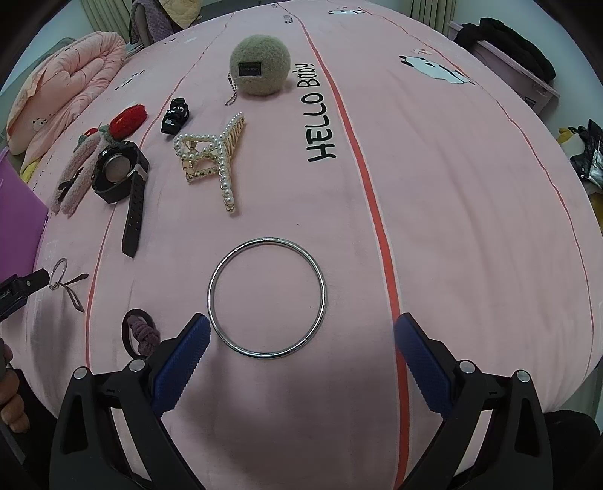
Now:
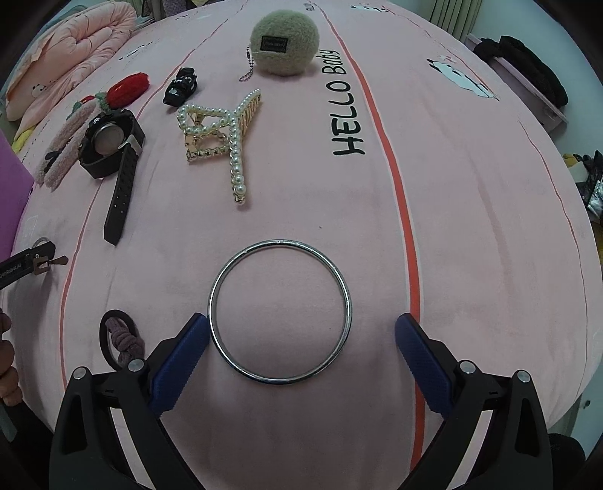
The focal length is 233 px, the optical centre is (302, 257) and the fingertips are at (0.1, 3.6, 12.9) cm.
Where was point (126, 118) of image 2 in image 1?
[131, 149]
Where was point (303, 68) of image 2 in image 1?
[281, 86]
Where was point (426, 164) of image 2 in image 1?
[394, 158]
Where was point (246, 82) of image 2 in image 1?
[231, 105]
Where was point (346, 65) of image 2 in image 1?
[320, 76]
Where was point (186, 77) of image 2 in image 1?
[178, 107]
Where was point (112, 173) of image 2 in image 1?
[124, 197]
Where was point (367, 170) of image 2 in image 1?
[338, 171]
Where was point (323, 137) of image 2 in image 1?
[299, 147]
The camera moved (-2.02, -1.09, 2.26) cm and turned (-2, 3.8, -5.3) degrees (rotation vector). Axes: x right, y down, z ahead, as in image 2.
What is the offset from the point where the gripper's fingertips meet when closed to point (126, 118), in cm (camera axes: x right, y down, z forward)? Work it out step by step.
In image 1: (131, 149)
Lens distortion: too large to triangulate
Estimated depth: about 13.5 cm
Right of the camera: about -15.9 cm
Down from the camera: about -12.6 cm
Offset = (right, down, depth) - fingertips = (-15.9, -12.6, 13.5) - (0.1, 3.6, 12.9) = (-16.0, -16.2, 0.6) cm
If I closed now, would that point be between the fingertips? no
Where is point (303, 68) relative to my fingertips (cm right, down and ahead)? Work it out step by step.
In image 1: (281, 86)
Lens distortion: too large to triangulate
Estimated depth: about 17.3 cm
Right of the camera: about 0.1 cm
Down from the camera: about -18.7 cm
Offset = (right, down, depth) - fingertips = (0.1, -18.7, 17.3) - (0.1, 3.6, 12.9) = (0.0, -22.3, 4.4) cm
If I closed now, would that point be between the fingertips? no
